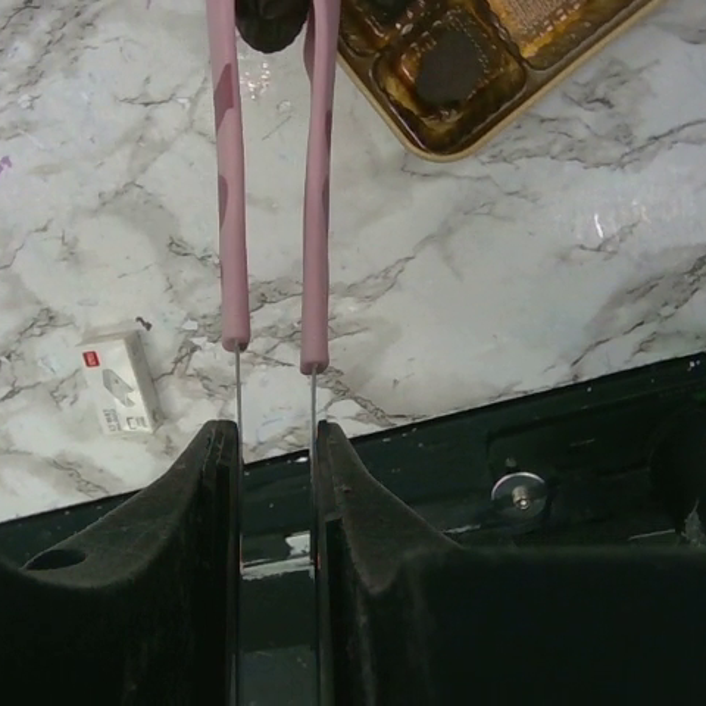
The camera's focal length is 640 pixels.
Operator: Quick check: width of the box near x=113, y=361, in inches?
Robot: 1.4
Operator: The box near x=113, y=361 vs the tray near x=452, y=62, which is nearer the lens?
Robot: tray
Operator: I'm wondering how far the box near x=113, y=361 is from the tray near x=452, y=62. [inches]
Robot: 8.4
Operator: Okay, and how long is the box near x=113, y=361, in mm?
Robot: 54
